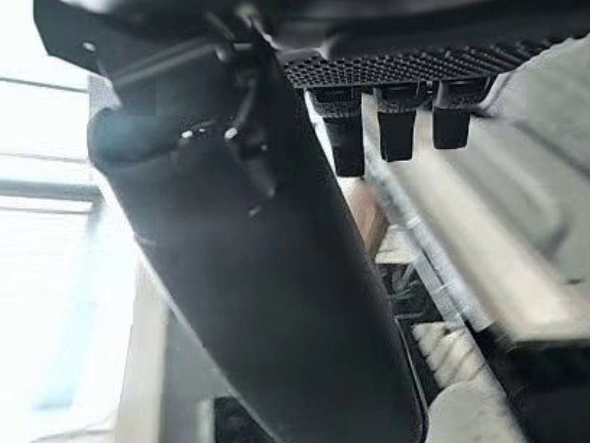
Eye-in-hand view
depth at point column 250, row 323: 63 mm.
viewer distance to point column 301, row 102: 63 mm.
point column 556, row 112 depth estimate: 840 mm.
